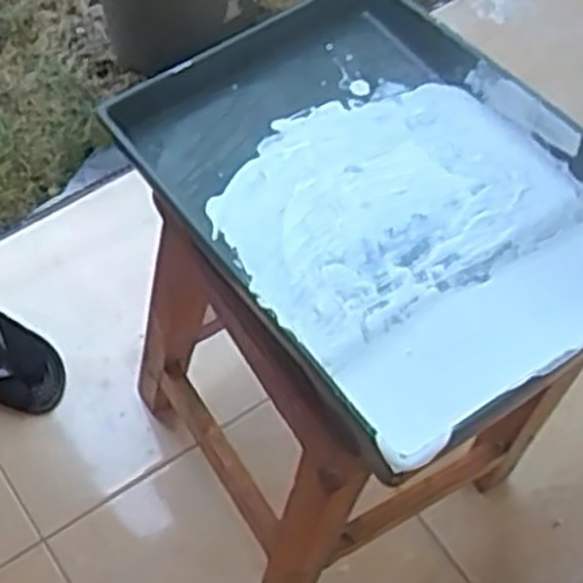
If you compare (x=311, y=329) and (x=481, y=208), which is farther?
(x=481, y=208)

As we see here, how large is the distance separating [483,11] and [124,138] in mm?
1035

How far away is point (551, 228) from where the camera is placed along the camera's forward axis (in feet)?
2.434

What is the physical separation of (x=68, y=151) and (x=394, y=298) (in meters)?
0.893

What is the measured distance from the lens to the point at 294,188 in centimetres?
73.1

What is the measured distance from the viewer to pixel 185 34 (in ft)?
4.488

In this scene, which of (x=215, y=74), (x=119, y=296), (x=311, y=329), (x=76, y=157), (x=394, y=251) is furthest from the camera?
(x=76, y=157)

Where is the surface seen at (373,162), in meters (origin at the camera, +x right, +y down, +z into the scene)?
(0.066, -0.105, 0.756)

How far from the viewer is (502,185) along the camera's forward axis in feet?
2.365

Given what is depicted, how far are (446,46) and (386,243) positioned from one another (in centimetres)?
19.1

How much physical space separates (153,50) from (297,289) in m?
0.843

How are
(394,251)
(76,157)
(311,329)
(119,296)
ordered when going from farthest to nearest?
(76,157), (119,296), (394,251), (311,329)

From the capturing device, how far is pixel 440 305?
0.691 metres

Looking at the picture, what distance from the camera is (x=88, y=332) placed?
1.203 m

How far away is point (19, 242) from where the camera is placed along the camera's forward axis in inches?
49.29

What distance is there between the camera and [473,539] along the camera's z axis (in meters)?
1.139

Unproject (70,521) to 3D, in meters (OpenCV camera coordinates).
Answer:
(-0.273, 0.285, 1.071)

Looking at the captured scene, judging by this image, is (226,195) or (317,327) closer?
(317,327)

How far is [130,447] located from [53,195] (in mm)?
463

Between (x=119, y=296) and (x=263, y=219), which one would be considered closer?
(x=263, y=219)

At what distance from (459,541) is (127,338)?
49.9 cm

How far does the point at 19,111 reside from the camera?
4.908 ft

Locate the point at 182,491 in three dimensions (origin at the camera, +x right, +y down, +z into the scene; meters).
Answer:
(-0.137, 0.253, 1.108)
